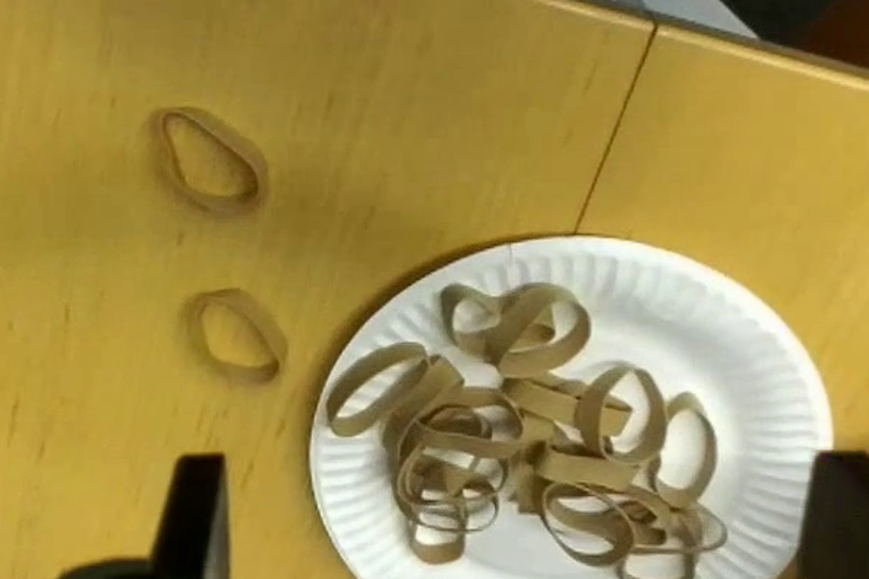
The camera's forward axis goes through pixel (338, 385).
> Report x, y, z in metres for the tan strip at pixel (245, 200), relative to the camera, with axes x right, y down, z forward.
[-0.036, -0.076, 0.445]
